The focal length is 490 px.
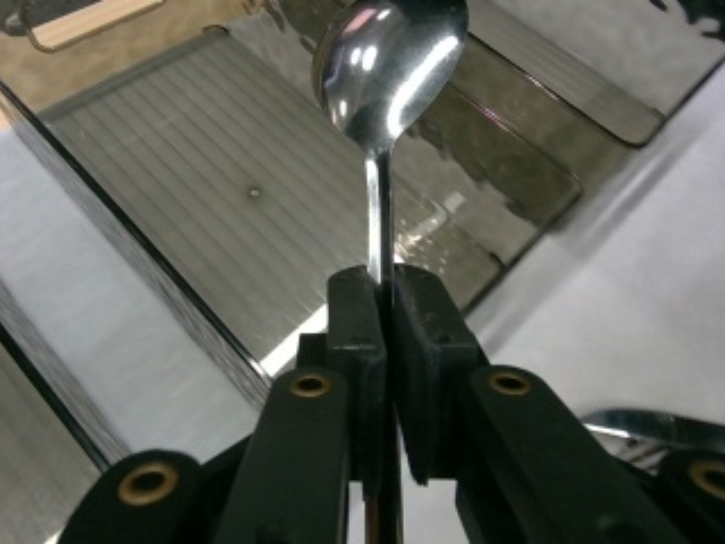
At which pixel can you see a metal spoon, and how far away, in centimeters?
(386, 69), 9.2 centimeters

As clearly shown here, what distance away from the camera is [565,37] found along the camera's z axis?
36.6 cm

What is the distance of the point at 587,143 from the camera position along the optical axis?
0.24 meters

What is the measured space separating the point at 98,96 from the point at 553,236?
28.5 centimetres

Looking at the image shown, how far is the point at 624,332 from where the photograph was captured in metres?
0.27

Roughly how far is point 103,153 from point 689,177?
0.37 metres

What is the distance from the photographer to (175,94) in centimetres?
29.9

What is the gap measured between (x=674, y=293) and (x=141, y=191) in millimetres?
302

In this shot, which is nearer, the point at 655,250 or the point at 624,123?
the point at 655,250

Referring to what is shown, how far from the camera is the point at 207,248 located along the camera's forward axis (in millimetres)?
252

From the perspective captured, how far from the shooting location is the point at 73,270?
0.781 ft

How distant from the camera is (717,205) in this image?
32.2cm

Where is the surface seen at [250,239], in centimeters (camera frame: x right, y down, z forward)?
(-6.0, -1.7, 25.8)

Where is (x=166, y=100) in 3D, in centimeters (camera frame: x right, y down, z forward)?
(-12.0, -10.5, 29.6)

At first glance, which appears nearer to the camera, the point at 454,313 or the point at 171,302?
the point at 454,313

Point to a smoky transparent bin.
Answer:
(202, 191)

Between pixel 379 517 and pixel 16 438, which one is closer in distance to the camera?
pixel 379 517

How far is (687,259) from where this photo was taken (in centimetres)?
29.7
